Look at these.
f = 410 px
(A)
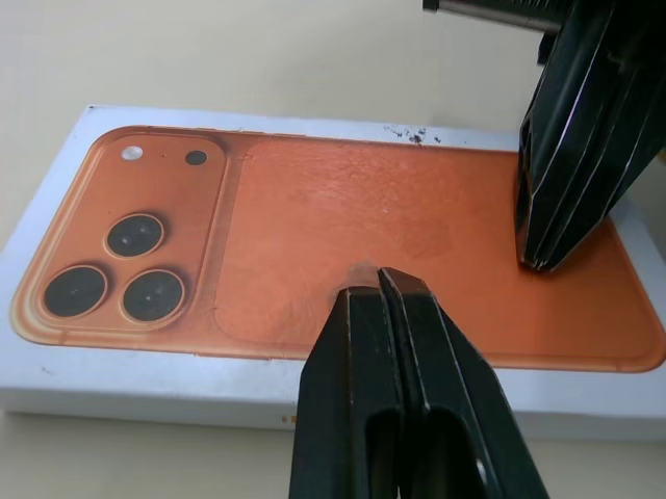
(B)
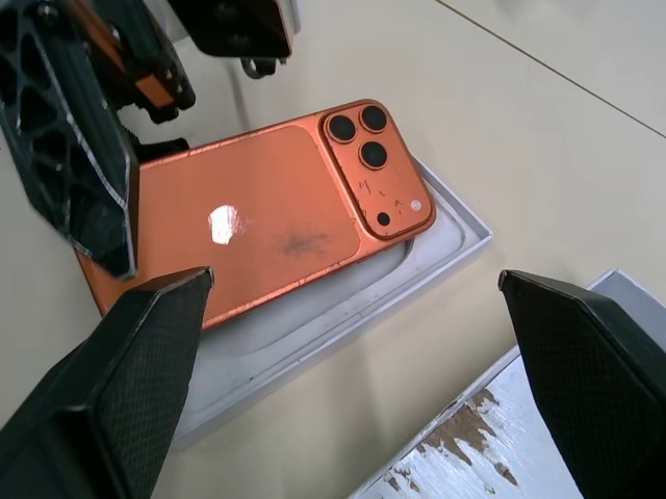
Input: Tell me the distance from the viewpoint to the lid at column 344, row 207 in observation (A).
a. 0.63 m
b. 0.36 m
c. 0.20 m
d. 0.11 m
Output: d.
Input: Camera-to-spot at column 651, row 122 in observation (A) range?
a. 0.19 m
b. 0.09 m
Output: b.
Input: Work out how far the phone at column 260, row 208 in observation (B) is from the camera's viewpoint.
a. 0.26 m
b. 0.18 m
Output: b.
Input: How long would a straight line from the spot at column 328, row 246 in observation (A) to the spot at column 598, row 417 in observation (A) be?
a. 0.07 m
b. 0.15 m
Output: a.
